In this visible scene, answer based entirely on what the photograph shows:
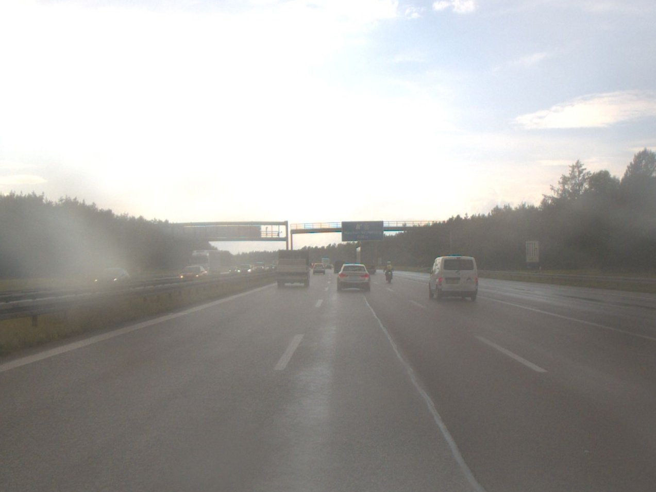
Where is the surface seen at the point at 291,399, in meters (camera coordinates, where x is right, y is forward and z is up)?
(-0.42, 9.76, -1.71)

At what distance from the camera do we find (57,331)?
17.2 meters

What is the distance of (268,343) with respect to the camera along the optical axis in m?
16.4

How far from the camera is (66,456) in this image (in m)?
6.69

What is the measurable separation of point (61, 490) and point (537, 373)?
25.5 feet

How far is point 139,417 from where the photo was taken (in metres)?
8.50

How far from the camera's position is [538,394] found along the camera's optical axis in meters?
9.80

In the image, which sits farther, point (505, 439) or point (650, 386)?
point (650, 386)

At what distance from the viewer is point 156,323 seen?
2186 centimetres

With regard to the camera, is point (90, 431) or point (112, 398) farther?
point (112, 398)

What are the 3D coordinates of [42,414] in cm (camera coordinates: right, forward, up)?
(-292, 862, -165)

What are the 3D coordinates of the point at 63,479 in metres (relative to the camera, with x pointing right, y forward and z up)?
(-1.90, 6.04, -1.60)

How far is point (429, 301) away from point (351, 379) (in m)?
23.1

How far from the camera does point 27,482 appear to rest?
585 centimetres

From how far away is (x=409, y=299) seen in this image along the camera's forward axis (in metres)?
34.0

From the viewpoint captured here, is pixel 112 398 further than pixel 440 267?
No

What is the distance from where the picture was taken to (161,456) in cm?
685

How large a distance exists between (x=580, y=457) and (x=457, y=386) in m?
4.03

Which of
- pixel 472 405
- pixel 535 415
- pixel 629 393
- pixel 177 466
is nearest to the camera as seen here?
pixel 177 466

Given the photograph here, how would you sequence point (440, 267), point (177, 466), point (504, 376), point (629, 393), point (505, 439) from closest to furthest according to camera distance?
1. point (177, 466)
2. point (505, 439)
3. point (629, 393)
4. point (504, 376)
5. point (440, 267)

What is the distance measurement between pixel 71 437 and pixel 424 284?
27013 millimetres

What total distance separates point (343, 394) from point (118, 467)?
3.83 metres

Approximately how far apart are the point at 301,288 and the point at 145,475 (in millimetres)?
45776
